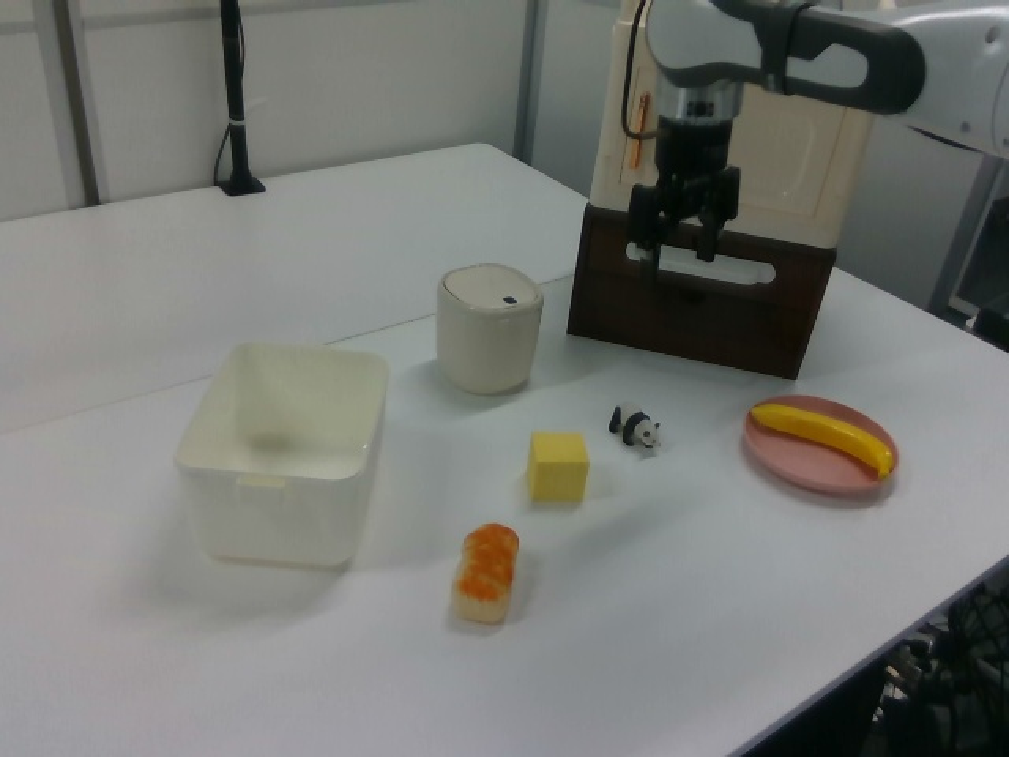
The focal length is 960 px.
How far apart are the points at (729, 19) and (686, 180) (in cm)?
24.5
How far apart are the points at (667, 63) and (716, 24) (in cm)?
5.8
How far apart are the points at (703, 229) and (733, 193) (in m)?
0.051
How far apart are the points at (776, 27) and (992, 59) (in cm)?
15.7
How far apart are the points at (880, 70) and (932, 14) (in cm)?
5.2
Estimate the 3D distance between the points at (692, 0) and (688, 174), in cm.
21.9
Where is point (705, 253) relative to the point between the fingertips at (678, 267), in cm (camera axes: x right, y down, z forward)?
3.4, -1.8, 2.0
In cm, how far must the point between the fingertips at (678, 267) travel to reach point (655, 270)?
5.2
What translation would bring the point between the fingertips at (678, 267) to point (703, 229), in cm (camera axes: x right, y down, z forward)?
3.0, -4.4, 1.2
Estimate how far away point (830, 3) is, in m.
0.831
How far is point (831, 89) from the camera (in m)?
0.714
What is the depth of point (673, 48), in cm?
80.0
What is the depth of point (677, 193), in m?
0.992
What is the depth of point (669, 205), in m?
0.997
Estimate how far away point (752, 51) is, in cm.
75.2
